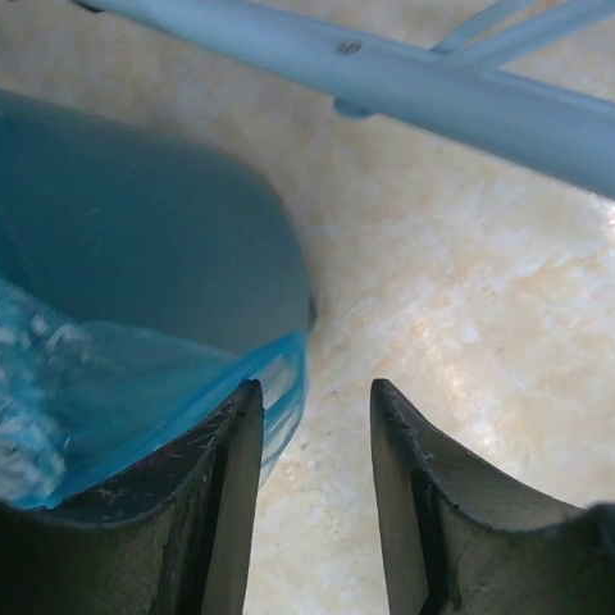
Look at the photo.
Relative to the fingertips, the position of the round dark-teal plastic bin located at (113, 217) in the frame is higher.
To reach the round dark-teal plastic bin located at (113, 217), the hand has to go left.
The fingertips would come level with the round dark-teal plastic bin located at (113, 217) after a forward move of 0.06 m.
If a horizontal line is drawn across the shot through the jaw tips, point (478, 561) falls below it.
